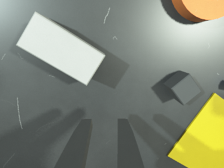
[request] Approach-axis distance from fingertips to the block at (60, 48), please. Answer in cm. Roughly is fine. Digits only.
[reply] 3
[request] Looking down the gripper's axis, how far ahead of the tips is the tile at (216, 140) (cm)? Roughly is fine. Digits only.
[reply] 5
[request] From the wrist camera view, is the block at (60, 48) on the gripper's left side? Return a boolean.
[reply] True
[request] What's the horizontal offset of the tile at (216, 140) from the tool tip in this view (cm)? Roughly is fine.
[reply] 13 right
